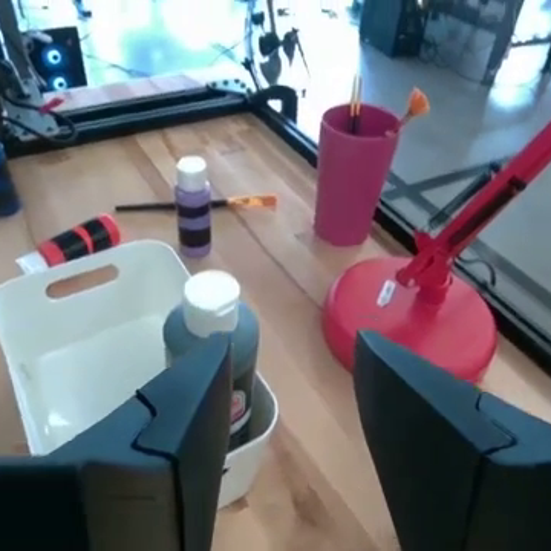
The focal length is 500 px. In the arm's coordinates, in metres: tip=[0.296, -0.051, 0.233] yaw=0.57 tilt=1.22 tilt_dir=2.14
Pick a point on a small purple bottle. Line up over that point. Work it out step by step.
Small purple bottle: at (192, 192)
Where the gripper would land: below the picture
Error right in the picture: about -0.071 m
Error up in the picture: about 0.321 m
Picture right, in the arm's axes = (cos(yaw), sin(yaw)) = (cos(0.57), sin(0.57)) = (0.842, 0.540)
Picture up, in the arm's axes = (-sin(yaw), cos(yaw)) = (-0.540, 0.842)
Move = error right * picture right + error up * picture up = -0.071 * (0.842, 0.540) + 0.321 * (-0.540, 0.842) = (-0.233, 0.232) m
Target = tip + move = (0.296, -0.051) + (-0.233, 0.232) = (0.063, 0.181) m
Distance to move = sqrt((-0.233)^2 + 0.232^2) = 0.329 m
Lined up to begin with (within 0.02 m)? 0.329 >= 0.02, so no
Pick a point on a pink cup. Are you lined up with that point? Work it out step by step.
Pink cup: at (355, 155)
Where the gripper would land: below the picture
Error right in the picture: about 0.079 m
Error up in the picture: about 0.345 m
Picture right, in the arm's axes = (cos(yaw), sin(yaw)) = (cos(0.57), sin(0.57)) = (0.842, 0.540)
Picture up, in the arm's axes = (-sin(yaw), cos(yaw)) = (-0.540, 0.842)
Move = error right * picture right + error up * picture up = 0.079 * (0.842, 0.540) + 0.345 * (-0.540, 0.842) = (-0.120, 0.333) m
Target = tip + move = (0.296, -0.051) + (-0.120, 0.333) = (0.176, 0.282) m
Distance to move = sqrt((-0.120)^2 + 0.333^2) = 0.354 m
Lined up (within 0.02 m)? 0.354 >= 0.02, so no
